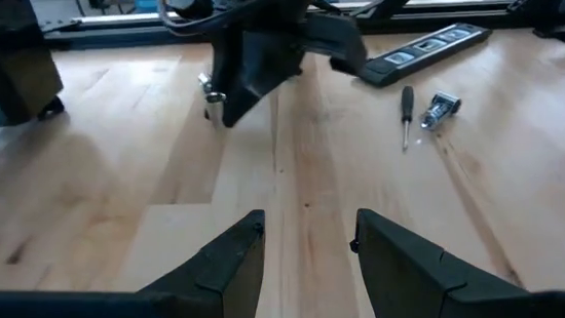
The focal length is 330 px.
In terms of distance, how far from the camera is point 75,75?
42.0 centimetres

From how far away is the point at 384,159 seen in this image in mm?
256

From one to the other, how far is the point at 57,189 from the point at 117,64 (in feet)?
0.810

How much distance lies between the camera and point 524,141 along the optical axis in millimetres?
264

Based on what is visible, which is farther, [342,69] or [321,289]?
[342,69]

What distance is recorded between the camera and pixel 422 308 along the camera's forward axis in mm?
65

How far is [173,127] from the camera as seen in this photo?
30.7cm

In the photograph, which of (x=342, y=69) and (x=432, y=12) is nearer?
(x=342, y=69)

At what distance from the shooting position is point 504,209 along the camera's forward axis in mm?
209

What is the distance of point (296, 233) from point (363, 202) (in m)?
0.051

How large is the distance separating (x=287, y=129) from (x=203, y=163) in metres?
0.079

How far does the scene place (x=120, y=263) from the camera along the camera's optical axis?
7.57 inches

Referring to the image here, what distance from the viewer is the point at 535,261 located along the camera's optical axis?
179mm

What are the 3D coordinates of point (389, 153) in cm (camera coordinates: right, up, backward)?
(8.4, 0.4, -26.1)

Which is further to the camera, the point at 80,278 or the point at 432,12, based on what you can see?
the point at 432,12

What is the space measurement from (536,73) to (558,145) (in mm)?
140

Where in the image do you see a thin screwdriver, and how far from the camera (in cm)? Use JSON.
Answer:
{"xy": [406, 111], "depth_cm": 29.7}

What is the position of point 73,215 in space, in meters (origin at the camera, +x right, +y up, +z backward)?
(-0.143, -0.039, -0.225)
